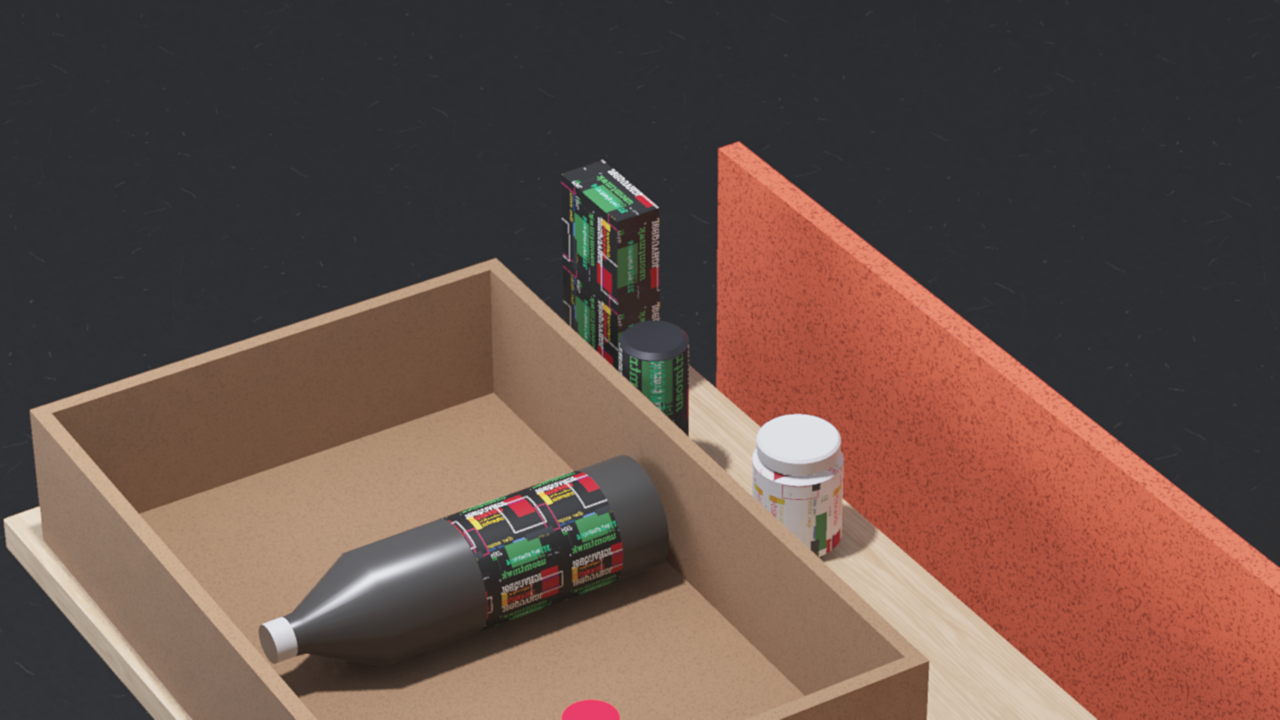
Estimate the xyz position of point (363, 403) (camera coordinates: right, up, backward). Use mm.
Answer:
(-216, -34, -3322)

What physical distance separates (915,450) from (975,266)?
1.414 metres

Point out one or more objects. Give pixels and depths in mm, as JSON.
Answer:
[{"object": "bottle", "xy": [479, 568], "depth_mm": 3076}, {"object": "jar", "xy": [801, 478], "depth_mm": 3162}]

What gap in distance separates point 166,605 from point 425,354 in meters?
0.392

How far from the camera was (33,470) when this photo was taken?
174.95 inches

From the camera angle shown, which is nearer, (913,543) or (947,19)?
(913,543)

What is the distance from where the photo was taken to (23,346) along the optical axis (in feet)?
15.213

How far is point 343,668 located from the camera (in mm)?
3096

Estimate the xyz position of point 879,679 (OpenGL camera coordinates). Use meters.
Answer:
(0.163, -0.218, -2.896)

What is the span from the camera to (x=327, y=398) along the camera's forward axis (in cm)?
330.0

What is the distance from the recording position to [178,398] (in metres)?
3.221

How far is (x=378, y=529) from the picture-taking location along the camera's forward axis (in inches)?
127.48

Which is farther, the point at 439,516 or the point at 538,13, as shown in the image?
the point at 538,13

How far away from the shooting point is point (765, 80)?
5107mm

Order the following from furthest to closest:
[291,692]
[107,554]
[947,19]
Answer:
1. [947,19]
2. [107,554]
3. [291,692]

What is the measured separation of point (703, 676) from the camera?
3087mm

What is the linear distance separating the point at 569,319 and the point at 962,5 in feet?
6.488

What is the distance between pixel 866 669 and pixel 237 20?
2.438 meters
